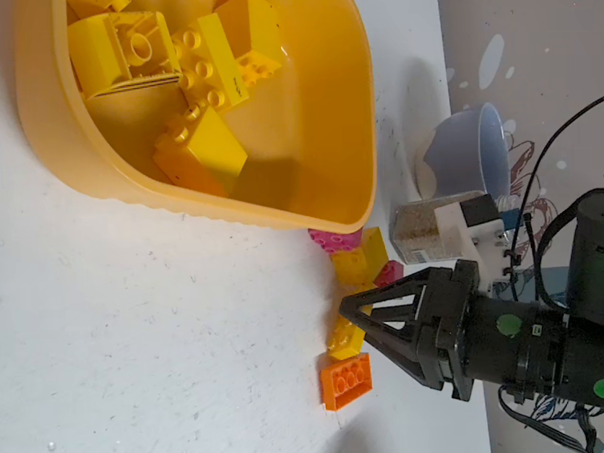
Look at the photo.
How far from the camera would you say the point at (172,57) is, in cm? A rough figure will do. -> 28 cm.
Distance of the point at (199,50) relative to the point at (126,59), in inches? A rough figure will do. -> 2 in.
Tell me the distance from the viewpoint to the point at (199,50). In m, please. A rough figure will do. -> 0.29 m.
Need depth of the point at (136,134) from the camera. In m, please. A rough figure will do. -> 0.27 m.
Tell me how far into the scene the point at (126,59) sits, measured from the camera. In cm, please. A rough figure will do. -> 25 cm.
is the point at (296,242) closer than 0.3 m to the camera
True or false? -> False.
